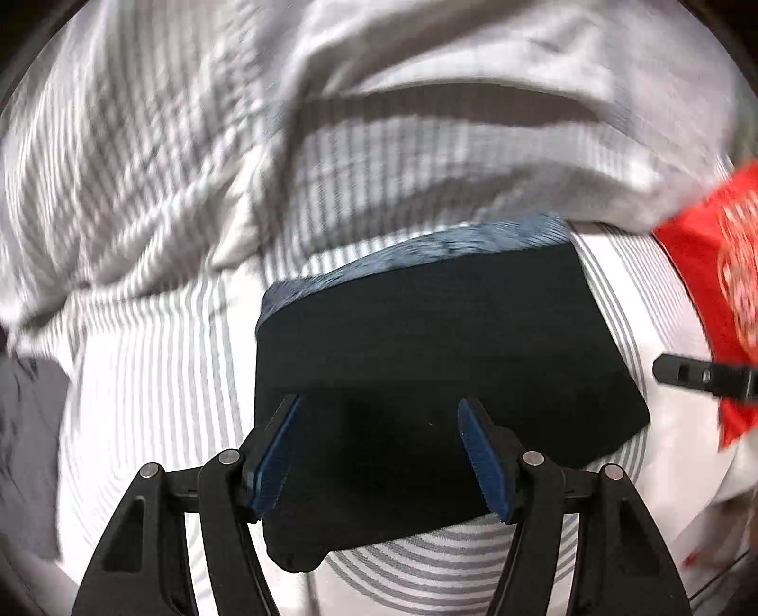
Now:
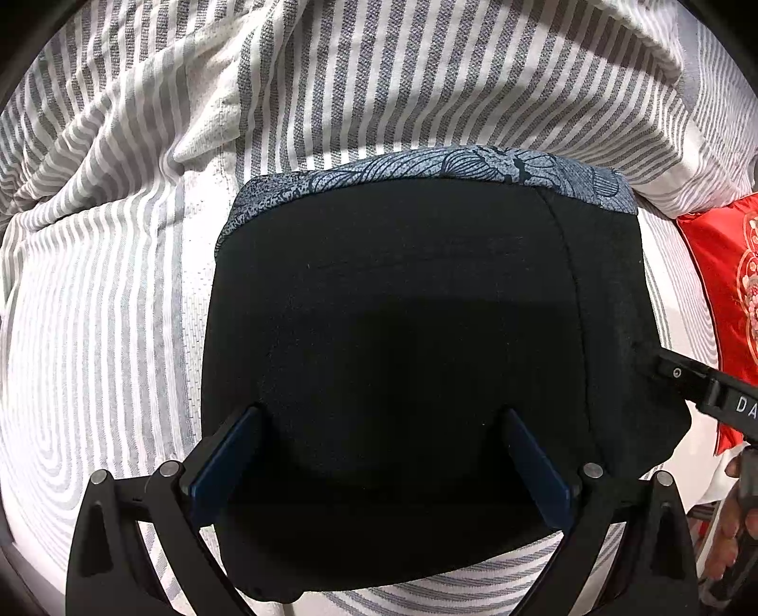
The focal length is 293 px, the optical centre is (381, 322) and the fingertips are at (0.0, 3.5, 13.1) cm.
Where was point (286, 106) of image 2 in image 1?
[288, 223]
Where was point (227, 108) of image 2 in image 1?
[247, 230]
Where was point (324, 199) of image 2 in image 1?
[318, 296]
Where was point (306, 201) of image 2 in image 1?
[311, 298]
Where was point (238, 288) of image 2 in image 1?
[273, 363]
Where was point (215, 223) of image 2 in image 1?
[251, 313]
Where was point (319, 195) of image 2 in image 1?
[318, 293]
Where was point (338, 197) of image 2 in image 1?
[326, 294]
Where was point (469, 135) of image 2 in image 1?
[431, 219]
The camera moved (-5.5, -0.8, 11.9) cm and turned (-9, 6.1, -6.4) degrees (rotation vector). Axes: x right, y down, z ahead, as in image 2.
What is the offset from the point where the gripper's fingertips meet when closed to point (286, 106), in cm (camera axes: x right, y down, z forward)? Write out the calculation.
Match in image 1: (288, 223)
Lens distortion: too large to triangulate
Depth by eye ≈ 14.9 cm
Right of the camera ≈ -6.3 cm
Down from the camera ≈ -14.5 cm
From the fingertips = (right, down, depth) − fingertips = (-6.3, -14.5, 14.9) − (0.0, 3.5, 13.1) = (-6.3, -18.0, 1.8) cm
If I closed now, would that point be between the fingertips? no
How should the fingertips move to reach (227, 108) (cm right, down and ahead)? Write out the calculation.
Match in image 1: (247, 230)
Lens distortion: too large to triangulate
Depth by eye ≈ 13.9 cm
Right of the camera ≈ -10.5 cm
Down from the camera ≈ -14.6 cm
From the fingertips = (right, down, depth) − fingertips = (-10.5, -14.6, 13.9) − (0.0, 3.5, 13.1) = (-10.5, -18.1, 0.8) cm
If I closed now, would that point be between the fingertips? no
